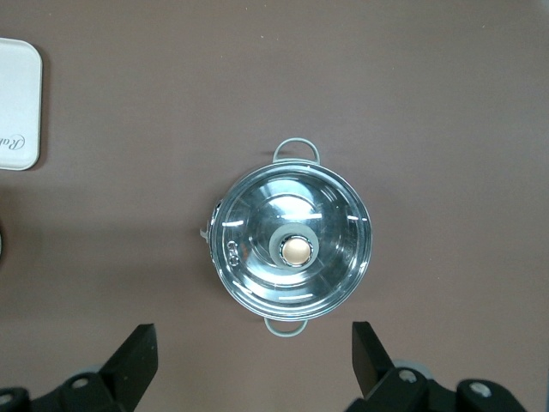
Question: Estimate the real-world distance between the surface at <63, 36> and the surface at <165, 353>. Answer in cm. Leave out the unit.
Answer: 60.1

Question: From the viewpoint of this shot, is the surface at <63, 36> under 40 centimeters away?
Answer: no

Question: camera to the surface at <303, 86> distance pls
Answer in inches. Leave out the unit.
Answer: 23.8

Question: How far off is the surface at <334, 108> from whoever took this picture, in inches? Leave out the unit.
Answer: 24.0

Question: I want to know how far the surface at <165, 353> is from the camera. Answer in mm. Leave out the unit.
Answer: 631

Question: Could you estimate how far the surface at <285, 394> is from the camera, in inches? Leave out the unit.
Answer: 25.7

